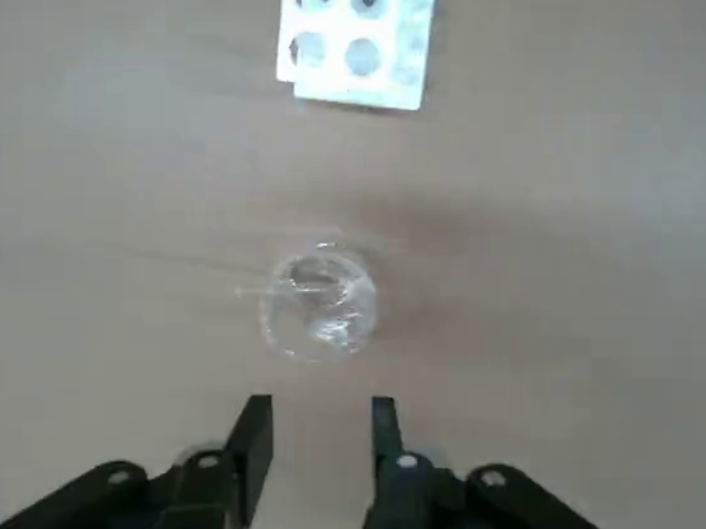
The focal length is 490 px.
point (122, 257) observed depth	42.3 cm
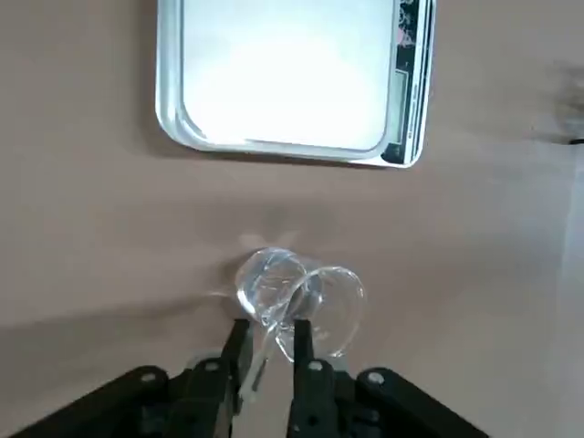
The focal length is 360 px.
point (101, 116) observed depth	19.2 cm
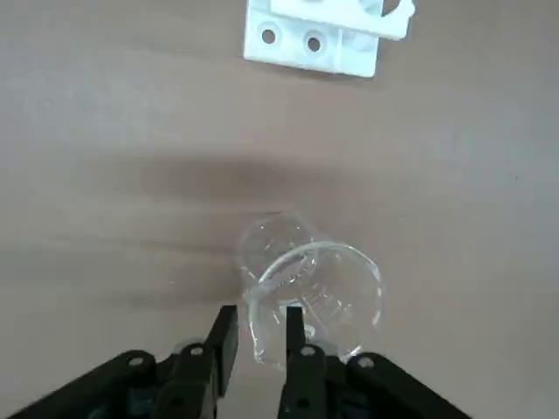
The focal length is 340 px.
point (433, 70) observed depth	27.7 cm
